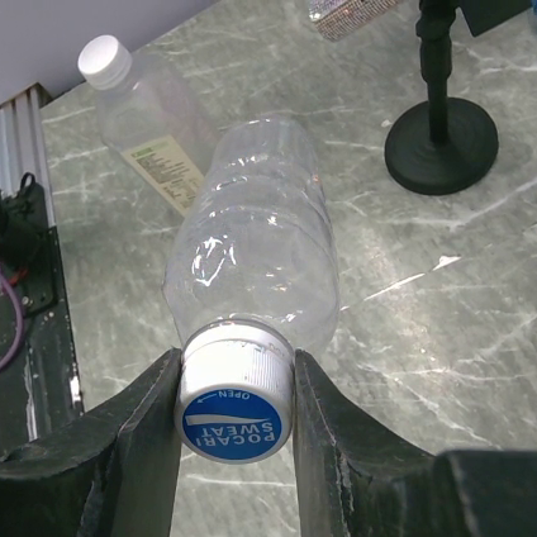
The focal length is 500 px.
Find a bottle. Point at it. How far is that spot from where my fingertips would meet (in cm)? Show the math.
Where the fingertips would meet: pixel (238, 363), depth ≈ 14.9 cm
Bottle: pixel (251, 288), depth ≈ 15.0 cm
Ahead = object depth - fingertip depth = 15.0 - 14.9 = 0.1 cm
Right of the fingertips ≈ 0.4 cm
Down from the fingertips ≈ -2.2 cm
Distance = √(ahead² + right² + down²) = √(0.1² + 0.4² + (-2.2)²) = 2.2 cm
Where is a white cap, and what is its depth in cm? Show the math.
Pixel: (237, 391)
Edge pixels: (234, 322), (234, 462)
Size in the image = 462 - 322 = 140 px
Physical size ≈ 3.6 cm
Distance from the camera = focal length × physical size / size in the image = 500 × 3.6 / 140 = 12.9 cm
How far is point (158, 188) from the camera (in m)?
0.50
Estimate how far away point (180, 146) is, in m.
0.45
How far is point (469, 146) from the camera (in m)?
0.49
